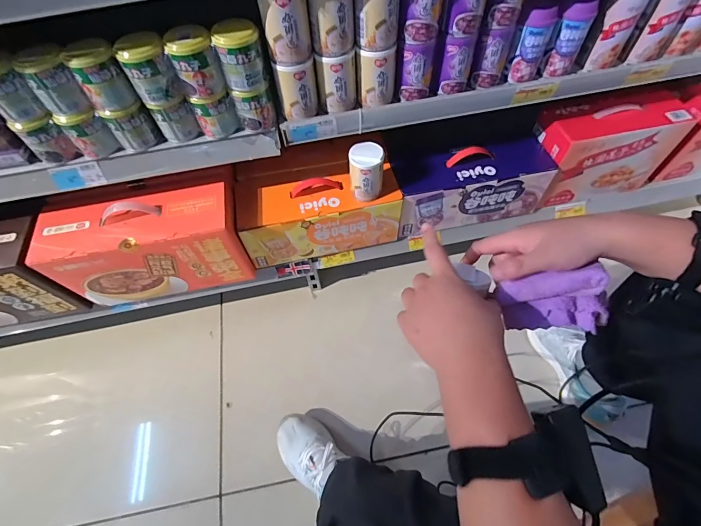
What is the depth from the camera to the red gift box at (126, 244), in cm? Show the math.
Opposite edges: (25, 265), (234, 228)
Actual size across the view ≈ 42.9 cm
Apparent size = √((234 - 25)² + (265 - 228)²) = 212 px
Focal length ≈ 350 px
Distance from the camera = focal length · actual size / apparent size = 350 · 42.9 / 212 = 70.8 cm
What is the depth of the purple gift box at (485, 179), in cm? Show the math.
Opposite edges: (403, 195), (558, 169)
Actual size across the view ≈ 35.4 cm
Apparent size = √((558 - 403)² + (195 - 169)²) = 157 px
Distance from the camera = focal length · actual size / apparent size = 350 · 35.4 / 157 = 78.9 cm
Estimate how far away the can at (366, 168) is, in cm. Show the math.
Opposite edges: (366, 141), (366, 202)
Actual size across the view ≈ 11.7 cm
Apparent size = 202 - 141 = 61 px
Distance from the camera = focal length · actual size / apparent size = 350 · 11.7 / 61 = 67.1 cm
